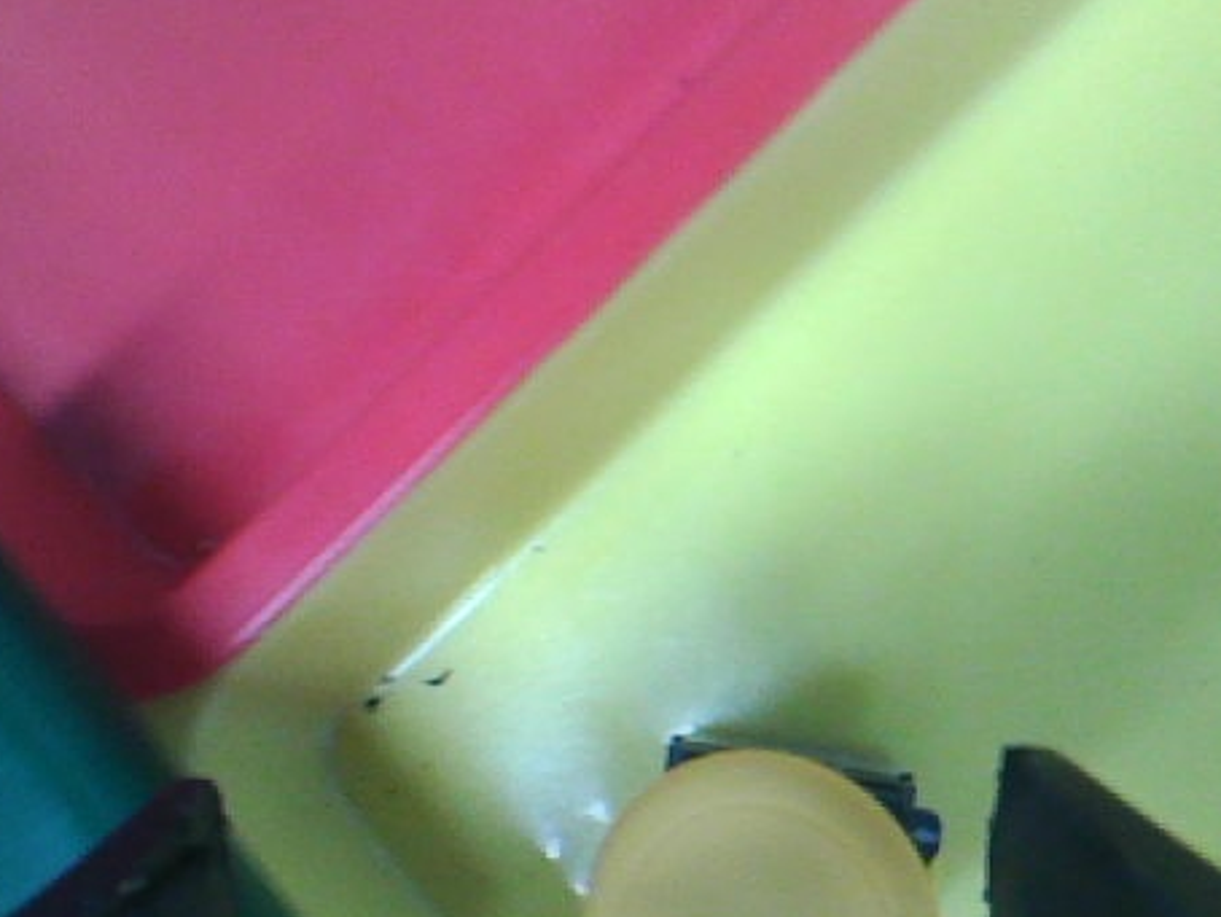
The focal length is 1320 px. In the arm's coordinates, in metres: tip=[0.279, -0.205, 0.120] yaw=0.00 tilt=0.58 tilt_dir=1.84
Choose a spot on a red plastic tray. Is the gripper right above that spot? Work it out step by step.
Red plastic tray: at (203, 197)
Spot straight below the gripper: (675, 848)
Error right in the picture ≈ -0.095 m
Error up in the picture ≈ 0.115 m
Picture right, in the arm's axes = (cos(yaw), sin(yaw)) = (cos(0.00), sin(0.00)) = (1.000, 0.000)
Picture up, in the arm's axes = (-sin(yaw), cos(yaw)) = (0.000, 1.000)
Move = error right × picture right + error up × picture up = -0.095 × (1.000, 0.000) + 0.115 × (0.000, 1.000) = (-0.095, 0.115) m
Target = tip + move = (0.279, -0.205) + (-0.095, 0.115) = (0.184, -0.090) m
Length of the move = √((-0.095)² + 0.115²) = 0.149 m
Lined up (within 0.02 m)? 0.149 ≥ 0.02, so no
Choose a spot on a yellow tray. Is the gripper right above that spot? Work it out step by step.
Yellow tray: at (1031, 412)
Spot straight below the gripper: (675, 848)
Error right in the picture ≈ 0.050 m
Error up in the picture ≈ 0.065 m
Picture right, in the arm's axes = (cos(yaw), sin(yaw)) = (cos(0.00), sin(0.00)) = (1.000, 0.000)
Picture up, in the arm's axes = (-sin(yaw), cos(yaw)) = (0.000, 1.000)
Move = error right × picture right + error up × picture up = 0.050 × (1.000, 0.000) + 0.065 × (0.000, 1.000) = (0.050, 0.065) m
Target = tip + move = (0.279, -0.205) + (0.050, 0.065) = (0.329, -0.140) m
Length of the move = √(0.050² + 0.065²) = 0.082 m
Lined up (within 0.02 m)? 0.082 ≥ 0.02, so no
